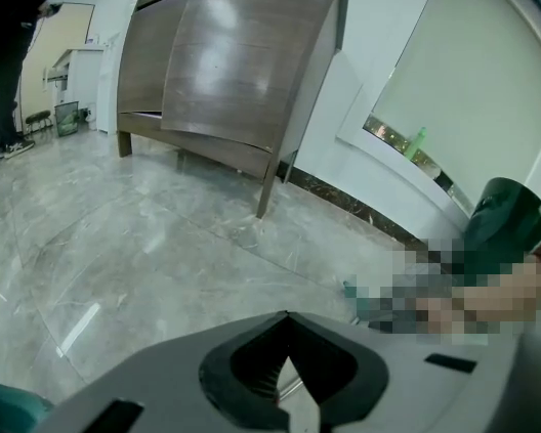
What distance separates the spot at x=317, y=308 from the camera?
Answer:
0.315 m or so.
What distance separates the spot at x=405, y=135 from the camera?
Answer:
0.701 m or so.
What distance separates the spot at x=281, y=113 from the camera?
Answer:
0.354 m or so.
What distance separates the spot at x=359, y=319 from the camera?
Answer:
0.312 m or so.
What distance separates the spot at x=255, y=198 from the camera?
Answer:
0.635 m or so.
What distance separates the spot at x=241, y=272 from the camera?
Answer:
0.340 m or so.
